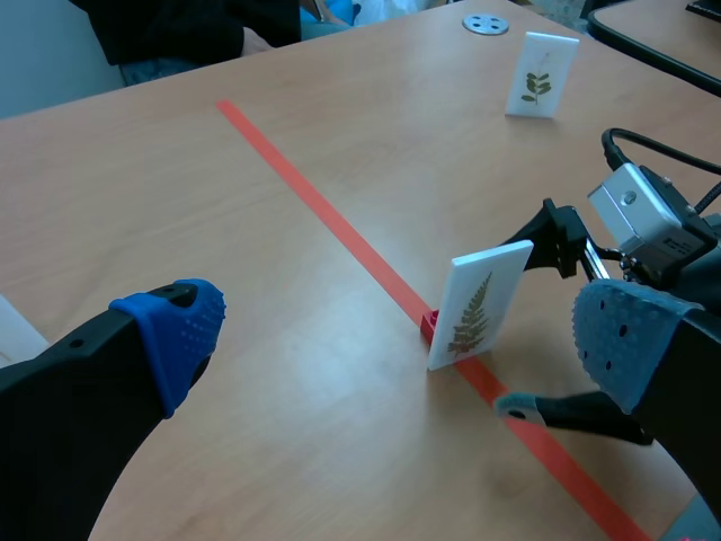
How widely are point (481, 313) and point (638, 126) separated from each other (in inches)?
16.00

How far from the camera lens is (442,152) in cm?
48.3

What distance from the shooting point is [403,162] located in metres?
0.471

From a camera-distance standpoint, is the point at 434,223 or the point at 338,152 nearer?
the point at 434,223

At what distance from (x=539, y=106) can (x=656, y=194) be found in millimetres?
367

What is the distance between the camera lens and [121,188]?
0.425m

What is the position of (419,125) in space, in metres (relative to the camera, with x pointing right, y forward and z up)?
(0.064, 0.512, 0.177)

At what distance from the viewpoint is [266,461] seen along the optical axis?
0.932 ft

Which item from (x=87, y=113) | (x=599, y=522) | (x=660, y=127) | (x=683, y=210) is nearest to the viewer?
(x=683, y=210)

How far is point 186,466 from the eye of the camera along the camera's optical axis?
0.920 ft

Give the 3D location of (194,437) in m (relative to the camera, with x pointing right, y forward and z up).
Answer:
(-0.112, 0.291, -0.105)

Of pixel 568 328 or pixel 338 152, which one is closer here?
pixel 568 328

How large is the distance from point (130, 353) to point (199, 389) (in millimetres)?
248

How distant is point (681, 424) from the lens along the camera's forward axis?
0.080 m

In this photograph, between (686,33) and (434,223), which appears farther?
(686,33)

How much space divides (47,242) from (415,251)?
32.1 cm

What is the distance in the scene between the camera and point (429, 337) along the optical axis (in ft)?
1.108

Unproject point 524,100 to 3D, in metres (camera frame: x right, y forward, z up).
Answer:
(0.192, 0.528, 0.213)

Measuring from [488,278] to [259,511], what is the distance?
0.198 m

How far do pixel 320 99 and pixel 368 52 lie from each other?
0.138 m

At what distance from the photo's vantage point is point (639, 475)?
0.289 metres

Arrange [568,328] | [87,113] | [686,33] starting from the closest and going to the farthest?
1. [568,328]
2. [87,113]
3. [686,33]

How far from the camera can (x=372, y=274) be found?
379mm
